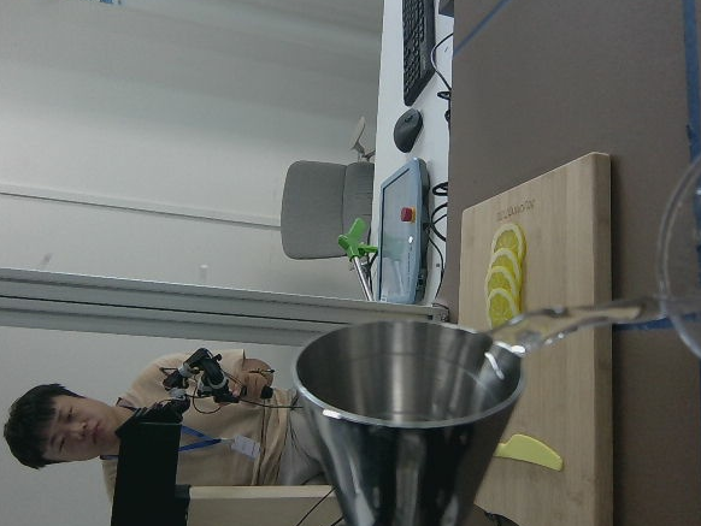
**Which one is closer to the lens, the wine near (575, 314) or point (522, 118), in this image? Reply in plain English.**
Measured from the camera, the closer of the wine near (575, 314) and point (522, 118) is the wine near (575, 314).

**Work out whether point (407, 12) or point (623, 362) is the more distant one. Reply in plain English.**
From the camera's viewpoint, the farther of point (407, 12) and point (623, 362) is point (407, 12).

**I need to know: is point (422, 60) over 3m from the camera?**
No.

